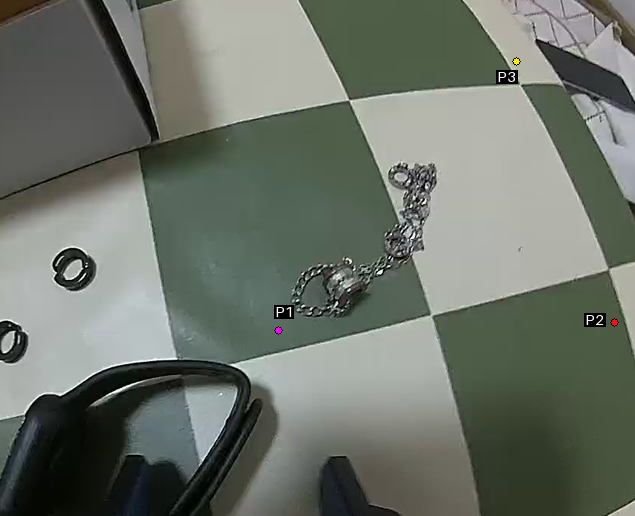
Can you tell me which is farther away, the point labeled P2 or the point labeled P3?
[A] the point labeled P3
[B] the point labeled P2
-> A
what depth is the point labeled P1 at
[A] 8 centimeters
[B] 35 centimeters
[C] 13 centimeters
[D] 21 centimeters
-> C
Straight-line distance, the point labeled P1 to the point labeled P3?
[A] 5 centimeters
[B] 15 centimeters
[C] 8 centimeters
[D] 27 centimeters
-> B
